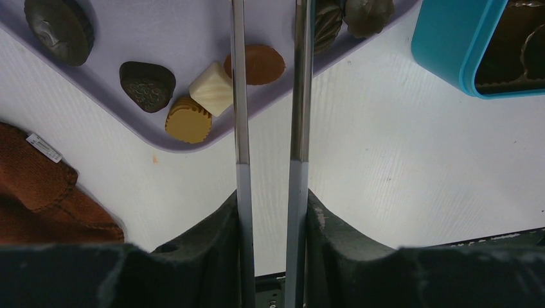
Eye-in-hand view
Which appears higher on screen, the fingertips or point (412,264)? In the photo, the fingertips appear higher than point (412,264).
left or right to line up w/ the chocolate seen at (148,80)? The chocolate seen at (148,80)? left.
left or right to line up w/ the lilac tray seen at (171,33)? The lilac tray? left.
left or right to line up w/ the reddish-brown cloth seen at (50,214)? The reddish-brown cloth seen at (50,214)? left.
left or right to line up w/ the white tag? The white tag? left.
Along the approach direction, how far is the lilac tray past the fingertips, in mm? Something like 81 mm.
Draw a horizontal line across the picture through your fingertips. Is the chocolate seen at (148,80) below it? No.
